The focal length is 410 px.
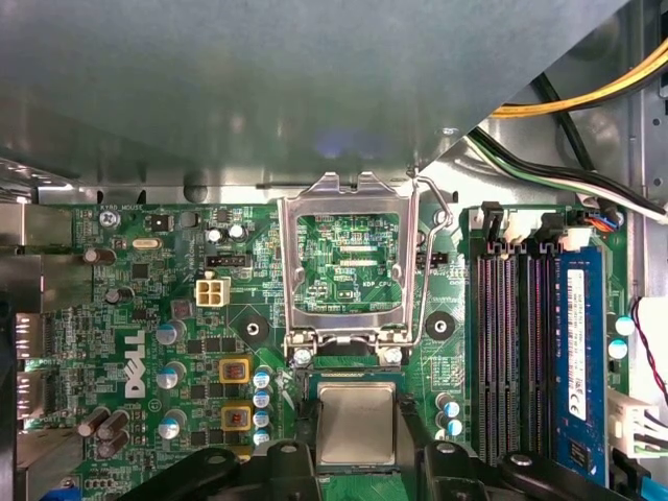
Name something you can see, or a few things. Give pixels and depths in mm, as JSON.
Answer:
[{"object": "cpu", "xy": [357, 424], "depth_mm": 157}]

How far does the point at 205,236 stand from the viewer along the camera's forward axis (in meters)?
0.165

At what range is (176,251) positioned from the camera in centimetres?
16.4

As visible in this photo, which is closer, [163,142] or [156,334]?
[163,142]

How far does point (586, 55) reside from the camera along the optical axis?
183mm

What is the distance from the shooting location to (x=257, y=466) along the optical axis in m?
0.101

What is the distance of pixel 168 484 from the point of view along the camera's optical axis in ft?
0.290

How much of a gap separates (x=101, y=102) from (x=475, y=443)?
0.566 feet

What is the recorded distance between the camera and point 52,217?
0.150m

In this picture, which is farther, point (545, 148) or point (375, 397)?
point (545, 148)

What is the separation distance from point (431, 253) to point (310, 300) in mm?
53

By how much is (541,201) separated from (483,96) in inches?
4.60

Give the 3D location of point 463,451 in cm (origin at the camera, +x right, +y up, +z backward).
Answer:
(3.3, -5.0, -10.4)

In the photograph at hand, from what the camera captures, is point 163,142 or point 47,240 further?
point 47,240

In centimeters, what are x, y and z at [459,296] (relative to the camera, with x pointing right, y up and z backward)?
(5.2, -1.7, -17.0)

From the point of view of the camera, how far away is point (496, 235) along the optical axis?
15.8cm

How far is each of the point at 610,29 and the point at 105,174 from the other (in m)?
0.222

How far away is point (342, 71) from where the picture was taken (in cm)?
6.8
